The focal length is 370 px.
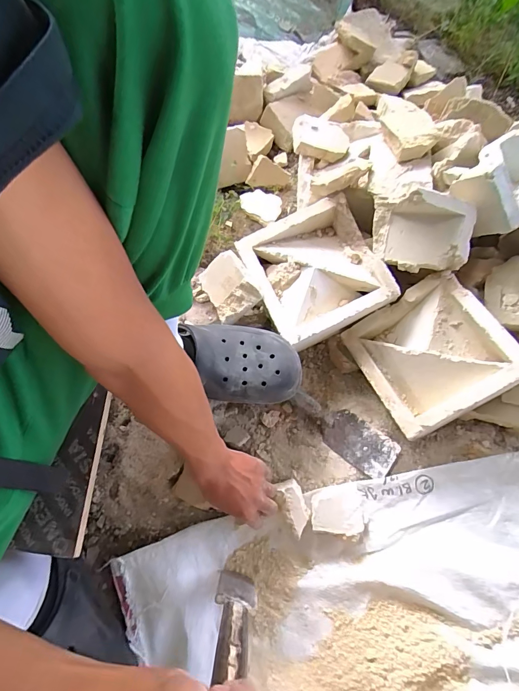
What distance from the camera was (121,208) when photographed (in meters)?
0.222

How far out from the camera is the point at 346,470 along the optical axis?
592 mm

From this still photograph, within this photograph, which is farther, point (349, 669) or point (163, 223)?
point (349, 669)

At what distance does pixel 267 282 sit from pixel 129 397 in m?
0.358

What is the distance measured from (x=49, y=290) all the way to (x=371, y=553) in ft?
1.850

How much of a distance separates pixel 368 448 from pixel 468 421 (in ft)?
0.611

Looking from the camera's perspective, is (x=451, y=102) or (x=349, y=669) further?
(x=451, y=102)

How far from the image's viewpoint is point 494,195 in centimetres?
53.2

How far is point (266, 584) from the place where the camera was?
55.7cm

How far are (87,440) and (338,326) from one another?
398 mm

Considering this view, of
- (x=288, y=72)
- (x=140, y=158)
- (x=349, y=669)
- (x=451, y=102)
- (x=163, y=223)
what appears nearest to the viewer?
(x=140, y=158)

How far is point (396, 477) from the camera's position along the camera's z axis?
0.582 meters

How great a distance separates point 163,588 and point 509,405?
58.6 cm

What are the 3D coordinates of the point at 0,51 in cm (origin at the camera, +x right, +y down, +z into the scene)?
(-10.1, -11.5, 14.5)

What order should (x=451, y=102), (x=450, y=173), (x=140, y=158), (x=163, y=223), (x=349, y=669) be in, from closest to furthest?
(x=140, y=158), (x=163, y=223), (x=349, y=669), (x=450, y=173), (x=451, y=102)

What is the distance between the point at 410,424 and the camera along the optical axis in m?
0.551

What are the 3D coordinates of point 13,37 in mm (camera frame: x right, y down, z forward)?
(-96, -121, 145)

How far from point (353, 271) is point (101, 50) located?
514 mm

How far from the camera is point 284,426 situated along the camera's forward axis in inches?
24.13

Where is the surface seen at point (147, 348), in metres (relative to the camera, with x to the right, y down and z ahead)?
(-0.082, 0.002, 0.273)

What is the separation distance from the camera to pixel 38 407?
0.347m

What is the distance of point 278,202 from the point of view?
740 mm

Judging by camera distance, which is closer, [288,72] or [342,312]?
[342,312]
